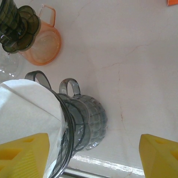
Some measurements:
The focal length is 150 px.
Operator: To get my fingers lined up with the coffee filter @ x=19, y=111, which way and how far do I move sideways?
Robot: 7.4 cm to the left
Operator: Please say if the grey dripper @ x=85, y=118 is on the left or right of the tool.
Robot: left
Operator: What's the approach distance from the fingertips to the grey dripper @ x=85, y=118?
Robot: ~10.0 cm
